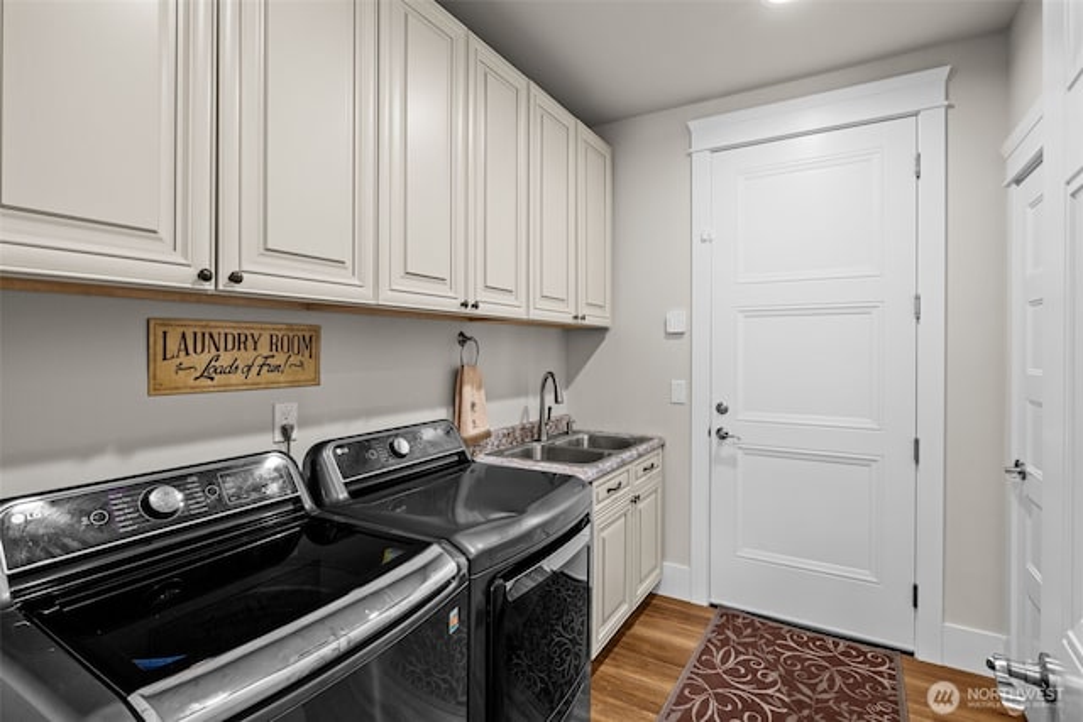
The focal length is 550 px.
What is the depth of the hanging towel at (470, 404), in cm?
229.9
